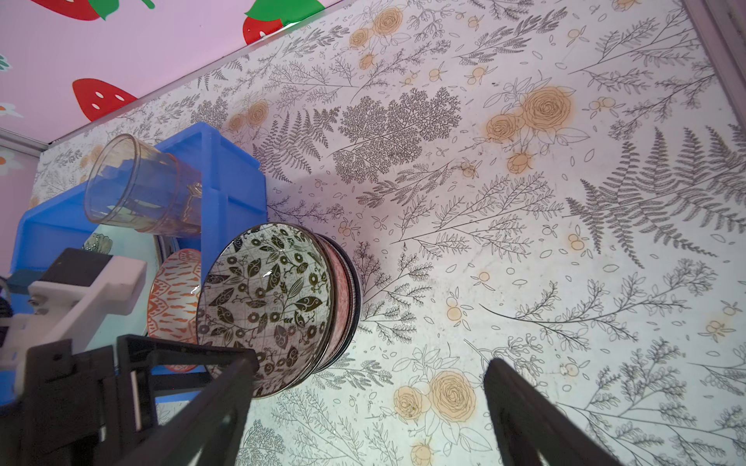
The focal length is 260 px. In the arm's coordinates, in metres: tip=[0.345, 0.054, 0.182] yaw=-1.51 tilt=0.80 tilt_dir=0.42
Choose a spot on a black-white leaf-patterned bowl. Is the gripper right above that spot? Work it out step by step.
Black-white leaf-patterned bowl: at (265, 309)
Spot straight below the gripper: (427, 331)
Error right in the image ≈ -0.137 m
Error up in the image ≈ 0.020 m
Image right, in the arm's axes = (cos(yaw), sin(yaw)) = (cos(-1.51), sin(-1.51)) = (0.061, -0.998)
Image up, in the arm's axes = (-sin(yaw), cos(yaw)) = (0.998, 0.061)
Move = error right * image right + error up * image up = -0.137 * (0.061, -0.998) + 0.020 * (0.998, 0.061) = (0.012, 0.138) m
New position = tip + move = (0.345, 0.054) + (0.012, 0.138) = (0.357, 0.192) m
Distance to move = sqrt(0.012^2 + 0.138^2) = 0.139 m
Lined up (within 0.02 m)? 0.139 >= 0.02, so no
